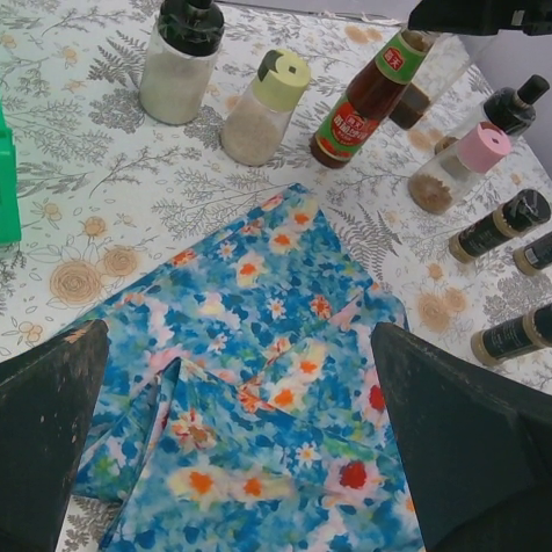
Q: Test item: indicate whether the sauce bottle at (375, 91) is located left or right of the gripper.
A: Right.
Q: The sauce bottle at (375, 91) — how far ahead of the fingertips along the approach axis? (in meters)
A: About 0.343 m.
